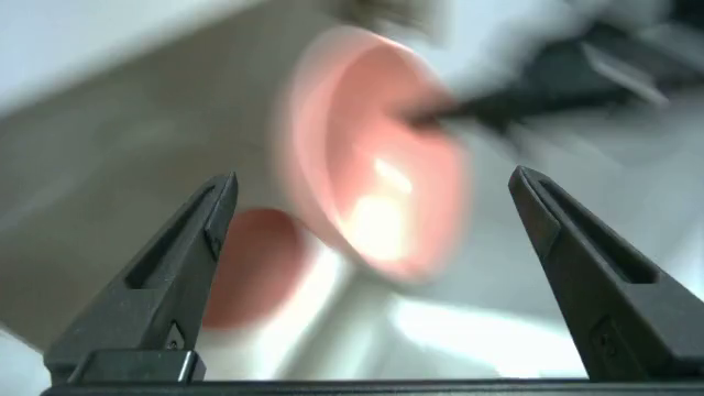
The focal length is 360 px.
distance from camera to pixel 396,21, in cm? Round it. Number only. 32
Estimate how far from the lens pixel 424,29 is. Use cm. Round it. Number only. 32
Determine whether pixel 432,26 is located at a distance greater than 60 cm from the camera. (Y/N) N
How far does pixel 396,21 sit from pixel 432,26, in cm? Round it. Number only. 3
